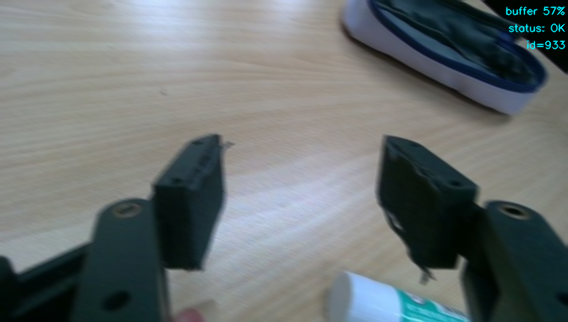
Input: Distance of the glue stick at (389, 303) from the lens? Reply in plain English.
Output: As far as I can tell, the glue stick at (389, 303) is 0.129 m from the camera.
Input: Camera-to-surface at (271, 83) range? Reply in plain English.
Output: Along the camera's viewing axis, the surface at (271, 83) is 0.222 m out.
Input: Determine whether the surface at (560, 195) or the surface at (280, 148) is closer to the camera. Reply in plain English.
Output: Of the surface at (560, 195) and the surface at (280, 148), the camera is closer to the surface at (280, 148).
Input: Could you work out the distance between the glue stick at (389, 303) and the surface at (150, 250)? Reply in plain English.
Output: The direct distance between the glue stick at (389, 303) and the surface at (150, 250) works out to 0.112 m.
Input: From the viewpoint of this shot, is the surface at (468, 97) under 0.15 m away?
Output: No
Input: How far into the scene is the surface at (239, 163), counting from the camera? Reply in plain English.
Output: The surface at (239, 163) is at a depth of 0.174 m.
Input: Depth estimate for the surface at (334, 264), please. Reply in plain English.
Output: Relative to the camera, the surface at (334, 264) sits at a depth of 0.159 m.
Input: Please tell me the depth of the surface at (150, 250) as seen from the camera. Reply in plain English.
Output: From the lens, the surface at (150, 250) is about 0.059 m away.
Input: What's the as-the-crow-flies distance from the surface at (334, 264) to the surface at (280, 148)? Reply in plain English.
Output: The vector from the surface at (334, 264) to the surface at (280, 148) has a length of 0.078 m.
